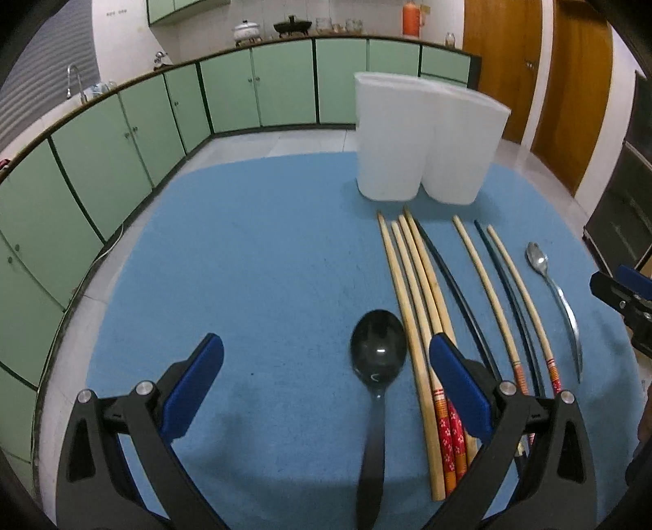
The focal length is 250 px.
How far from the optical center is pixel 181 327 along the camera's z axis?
0.542 feet

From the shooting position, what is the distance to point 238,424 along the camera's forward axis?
0.400ft

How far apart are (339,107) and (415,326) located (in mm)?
1916

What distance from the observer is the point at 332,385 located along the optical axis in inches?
5.46

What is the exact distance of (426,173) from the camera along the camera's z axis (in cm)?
24.3

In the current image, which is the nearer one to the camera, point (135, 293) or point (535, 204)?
point (135, 293)

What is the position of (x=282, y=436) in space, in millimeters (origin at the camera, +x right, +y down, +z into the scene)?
(-26, 97, 118)

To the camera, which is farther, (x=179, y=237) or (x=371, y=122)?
(x=179, y=237)

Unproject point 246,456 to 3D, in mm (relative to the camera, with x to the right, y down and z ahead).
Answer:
(-47, 109, 109)

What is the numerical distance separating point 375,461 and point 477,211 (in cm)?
26.2

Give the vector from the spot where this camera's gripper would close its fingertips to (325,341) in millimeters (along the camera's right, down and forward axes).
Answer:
(-1, 13, 27)

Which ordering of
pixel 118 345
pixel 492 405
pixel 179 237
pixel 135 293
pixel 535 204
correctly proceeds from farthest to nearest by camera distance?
pixel 535 204 → pixel 179 237 → pixel 135 293 → pixel 118 345 → pixel 492 405

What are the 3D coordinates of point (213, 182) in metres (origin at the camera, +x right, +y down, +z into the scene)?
(-0.152, -0.113, 0.296)

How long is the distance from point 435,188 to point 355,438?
0.24m

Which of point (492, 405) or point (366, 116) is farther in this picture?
point (366, 116)

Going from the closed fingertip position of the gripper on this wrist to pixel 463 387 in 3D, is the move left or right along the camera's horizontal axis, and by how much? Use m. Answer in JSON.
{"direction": "right", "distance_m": 0.051}

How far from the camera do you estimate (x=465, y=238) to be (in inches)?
8.22

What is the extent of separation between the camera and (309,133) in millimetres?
1720

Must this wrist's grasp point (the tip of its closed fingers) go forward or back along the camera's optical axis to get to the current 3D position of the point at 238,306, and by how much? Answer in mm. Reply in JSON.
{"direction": "forward", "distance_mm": 46}

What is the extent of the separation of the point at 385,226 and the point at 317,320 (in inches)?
4.23

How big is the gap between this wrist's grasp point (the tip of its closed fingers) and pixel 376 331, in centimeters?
3.2

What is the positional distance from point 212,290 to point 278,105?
195.6 cm

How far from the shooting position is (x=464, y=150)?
0.20 m

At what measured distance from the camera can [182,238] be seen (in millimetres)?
230

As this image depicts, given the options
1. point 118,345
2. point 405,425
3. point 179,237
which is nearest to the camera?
point 405,425

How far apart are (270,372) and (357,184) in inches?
8.48

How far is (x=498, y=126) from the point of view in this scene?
0.545 feet
